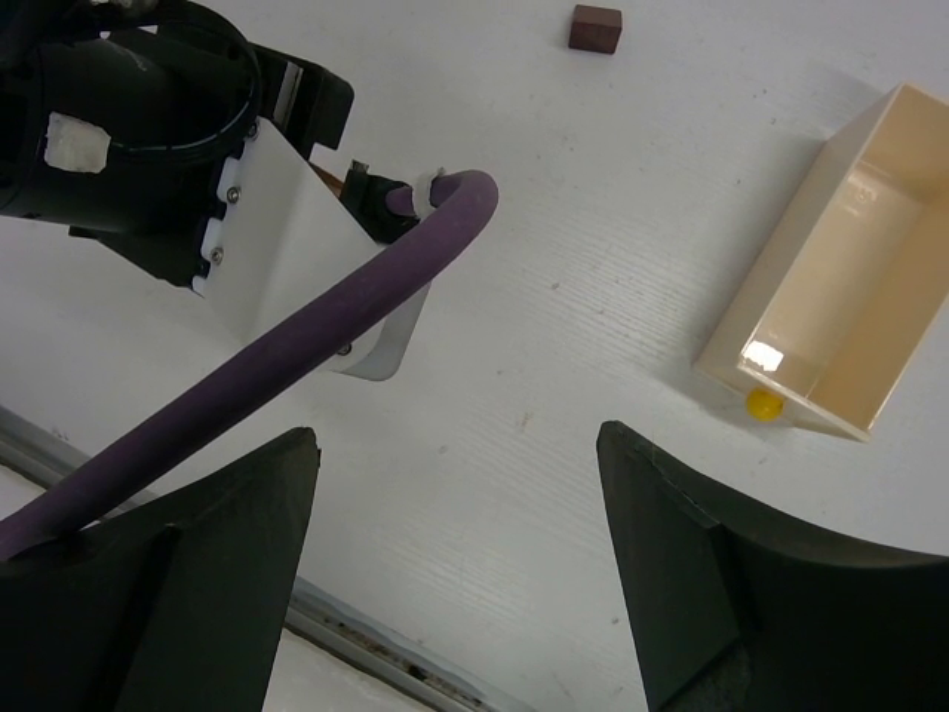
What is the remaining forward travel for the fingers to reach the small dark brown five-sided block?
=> Close to 29.1 cm.
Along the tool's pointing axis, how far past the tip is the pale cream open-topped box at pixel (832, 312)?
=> Estimated 16.6 cm.
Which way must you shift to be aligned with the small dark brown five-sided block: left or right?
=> My answer: right.
